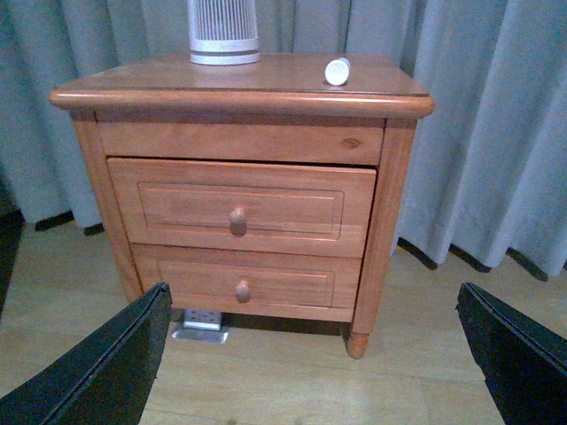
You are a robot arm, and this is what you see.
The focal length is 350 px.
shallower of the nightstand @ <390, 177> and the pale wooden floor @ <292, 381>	The nightstand.
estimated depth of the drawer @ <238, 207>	50.9 centimetres.
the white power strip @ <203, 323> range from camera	72.1 centimetres.
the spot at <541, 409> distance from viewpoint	7.3 centimetres.
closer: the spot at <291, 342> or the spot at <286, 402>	The spot at <286, 402>.
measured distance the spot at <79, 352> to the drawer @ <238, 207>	44.2 centimetres.
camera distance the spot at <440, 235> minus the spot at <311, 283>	26.3 centimetres.
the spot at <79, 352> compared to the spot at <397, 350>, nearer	The spot at <79, 352>.
